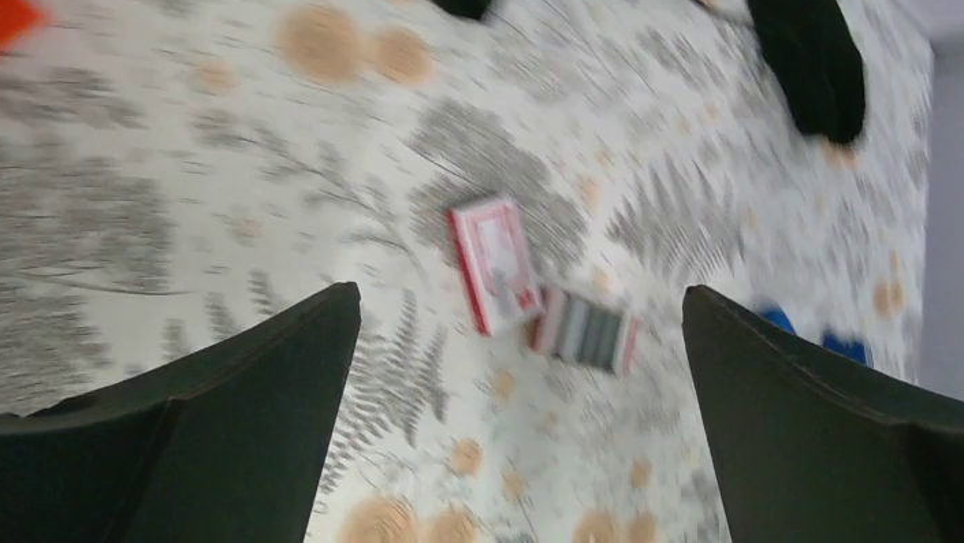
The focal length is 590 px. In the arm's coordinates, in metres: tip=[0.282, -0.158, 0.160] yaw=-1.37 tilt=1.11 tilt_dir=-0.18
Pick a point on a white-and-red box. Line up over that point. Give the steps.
White-and-red box: pixel (501, 279)
Spot straight below the gripper: (326, 291)
Offset right in the picture ≈ 0.089 m
Offset up in the picture ≈ 0.006 m
Picture right, in the arm's axes = (cos(yaw), sin(yaw)) = (cos(-1.37), sin(-1.37)) = (0.199, -0.980)
Picture up, in the arm's axes = (-sin(yaw), cos(yaw)) = (0.980, 0.199)
Move = offset right * picture right + offset up * picture up = 0.089 * (0.199, -0.980) + 0.006 * (0.980, 0.199) = (0.024, -0.086) m
Target = tip + move = (0.282, -0.158) + (0.024, -0.086) = (0.306, -0.244) m
Length of the move = sqrt(0.024^2 + (-0.086)^2) = 0.089 m
Lined up already (within 0.02 m)? 0.089 >= 0.02, so no
